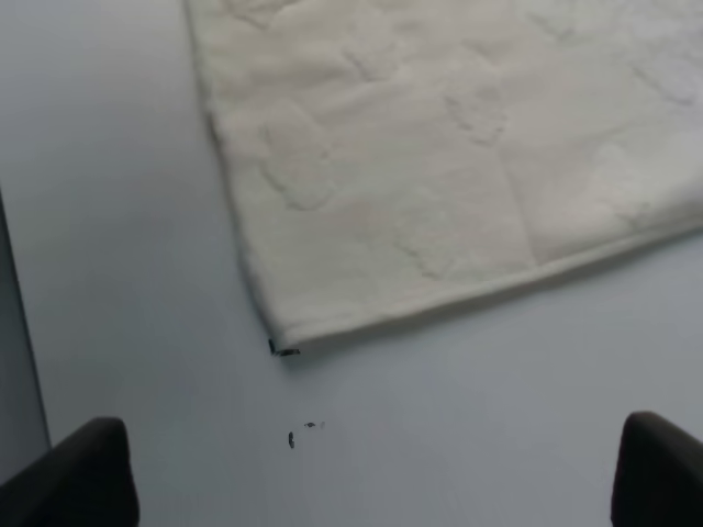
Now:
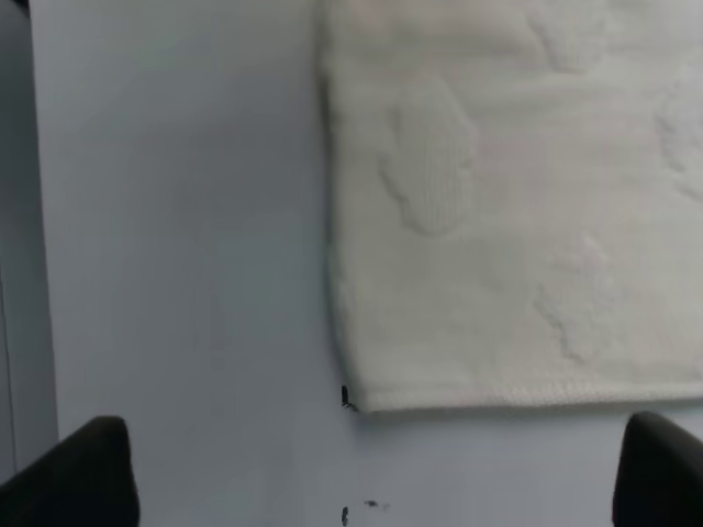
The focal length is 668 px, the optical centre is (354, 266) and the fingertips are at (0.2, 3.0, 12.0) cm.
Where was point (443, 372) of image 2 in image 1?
[338, 305]
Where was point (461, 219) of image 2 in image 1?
[329, 194]
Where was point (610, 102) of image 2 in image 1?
[410, 94]
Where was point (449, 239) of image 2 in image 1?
[323, 210]
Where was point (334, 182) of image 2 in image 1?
[231, 187]
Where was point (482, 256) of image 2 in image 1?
[349, 216]
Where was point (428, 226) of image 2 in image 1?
[306, 204]
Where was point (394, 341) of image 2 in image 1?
[297, 289]
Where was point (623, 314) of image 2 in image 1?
[458, 235]
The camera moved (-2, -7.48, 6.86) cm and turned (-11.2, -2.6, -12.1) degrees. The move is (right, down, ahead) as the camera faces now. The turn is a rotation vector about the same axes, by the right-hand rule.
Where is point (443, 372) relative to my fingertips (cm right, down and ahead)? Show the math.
Match in image 1: (338, 305)
Lens distortion: small
With the camera's turn undone = (338, 305) rotated by (11.2, 2.6, 12.1) degrees = (374, 174)
Disparity in y = 174 - 372 = -198 px
Pixels from centre = 174 - 266 = -92 px
Depth = (focal length × move down - pixels from centre × move ahead) / disparity = (668 × (-7.48) - (-92) × 6.86) / (-198) = (-4996.64 - (-631.12)) / (-198) = -4365.52 / (-198) = 22.0 cm
Right of the camera = (x - centre x) × depth / focal length = (443 - 354) × 22.0 / 668 = 2.9 cm
Down from the camera = (y - centre y) × depth / focal length = (372 - 266) × 22.0 / 668 = 3.5 cm
From the fingertips = (right, down, depth) - fingertips = (2.9, 3.5, 22.0) - (0.2, 3.0, 12.0) = (2.7, 0.5, 10.0) cm
Between the fingers? no
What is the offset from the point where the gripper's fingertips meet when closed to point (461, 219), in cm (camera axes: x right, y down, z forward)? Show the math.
Match in image 1: (329, 194)
Lens distortion: small
With the camera's turn undone = (329, 194) rotated by (11.2, 2.6, 12.1) degrees = (389, 58)
Disparity in y = 58 - 219 = -161 px
Pixels from centre = 58 - 266 = -208 px
Depth = (focal length × move down - pixels from centre × move ahead) / disparity = (668 × (-7.48) - (-208) × 6.86) / (-161) = (-4996.64 - (-1426.88)) / (-161) = -3569.76 / (-161) = 22.2 cm
Right of the camera = (x - centre x) × depth / focal length = (461 - 354) × 22.2 / 668 = 3.6 cm
Down from the camera = (y - centre y) × depth / focal length = (219 - 266) × 22.2 / 668 = -1.6 cm
From the fingertips = (right, down, depth) - fingertips = (3.6, -1.6, 22.2) - (0.2, 3.0, 12.0) = (3.4, -4.6, 10.2) cm
Between the fingers? no
